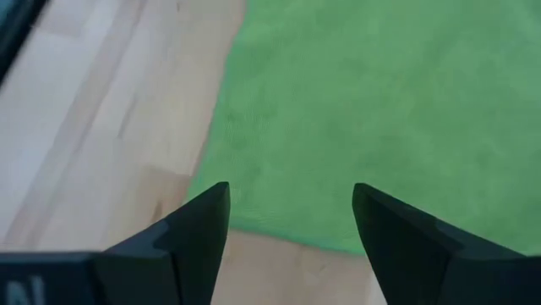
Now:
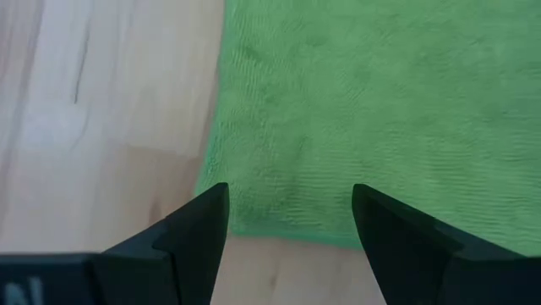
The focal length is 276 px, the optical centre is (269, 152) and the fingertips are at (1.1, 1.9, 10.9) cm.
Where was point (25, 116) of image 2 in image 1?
[82, 149]
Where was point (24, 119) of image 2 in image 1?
[81, 152]
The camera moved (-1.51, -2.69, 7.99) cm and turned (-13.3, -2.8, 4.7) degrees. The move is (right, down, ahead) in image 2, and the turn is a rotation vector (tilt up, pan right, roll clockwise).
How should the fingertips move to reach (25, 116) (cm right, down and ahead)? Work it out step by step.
Same point in image 1: (82, 149)
Lens distortion: small
Without the rotation = (82, 149) rotated by (13.3, 2.8, -4.7) degrees = (95, 100)
Shift in x = 95 - 25 = 70 px
Pixels from centre = 95 - 269 = -174 px
Depth = (focal length × move right - pixels from centre × move ahead) / shift = (276 × (-1.51) - (-174) × 7.99) / 70 = (-416.76 - (-1390.26)) / 70 = 973.5 / 70 = 13.9 cm
Right of the camera ≈ -12.5 cm
Down from the camera ≈ -1.8 cm
From the fingertips = (right, down, depth) - fingertips = (-12.5, -1.8, 13.9) - (1.1, 1.9, 10.9) = (-13.6, -3.7, 3.0) cm
Would closing now pinch that exact spot? no
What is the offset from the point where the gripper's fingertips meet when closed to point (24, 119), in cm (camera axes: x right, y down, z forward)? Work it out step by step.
Same point in image 1: (81, 152)
Lens distortion: small
Without the rotation = (81, 152) rotated by (13.3, 2.8, -4.7) degrees = (95, 103)
Shift in x = 95 - 24 = 71 px
Pixels from centre = 95 - 269 = -174 px
Depth = (focal length × move right - pixels from centre × move ahead) / shift = (276 × (-1.51) - (-174) × 7.99) / 71 = (-416.76 - (-1390.26)) / 71 = 973.5 / 71 = 13.7 cm
Right of the camera = (x - centre x) × depth / focal length = (24 - 269) × 13.7 / 276 = -12.2 cm
Down from the camera = (y - centre y) × depth / focal length = (119 - 152) × 13.7 / 276 = -1.6 cm
From the fingertips = (right, down, depth) - fingertips = (-12.2, -1.6, 13.7) - (1.1, 1.9, 10.9) = (-13.3, -3.5, 2.8) cm
Would closing now pinch that exact spot? no
